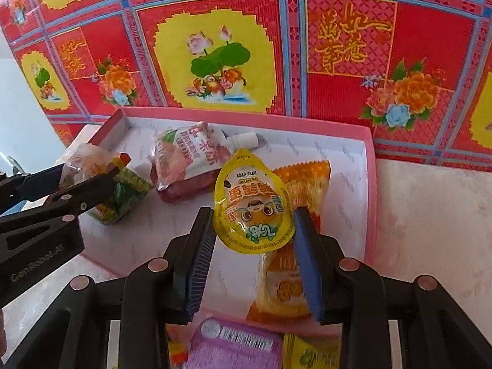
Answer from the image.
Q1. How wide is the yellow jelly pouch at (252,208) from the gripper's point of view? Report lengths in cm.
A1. Roughly 3.3 cm

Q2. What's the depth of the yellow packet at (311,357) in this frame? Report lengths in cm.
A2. Roughly 11.2 cm

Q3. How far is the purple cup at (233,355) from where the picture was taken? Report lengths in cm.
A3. Roughly 11.8 cm

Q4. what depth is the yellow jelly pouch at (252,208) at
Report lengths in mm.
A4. Roughly 107 mm

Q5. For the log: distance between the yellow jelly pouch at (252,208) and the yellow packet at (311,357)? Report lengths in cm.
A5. Roughly 9.9 cm

